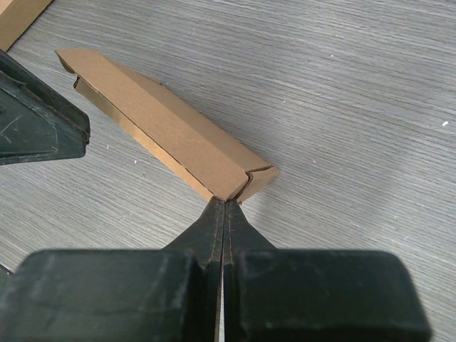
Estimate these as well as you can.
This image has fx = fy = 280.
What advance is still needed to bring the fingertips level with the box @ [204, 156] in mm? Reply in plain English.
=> Roughly 16 millimetres ahead of the tips.
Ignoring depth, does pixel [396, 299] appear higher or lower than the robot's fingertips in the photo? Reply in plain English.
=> In the photo, pixel [396, 299] appears lower than the robot's fingertips.
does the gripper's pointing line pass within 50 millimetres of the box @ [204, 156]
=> Yep
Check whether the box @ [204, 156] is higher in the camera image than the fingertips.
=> Yep.
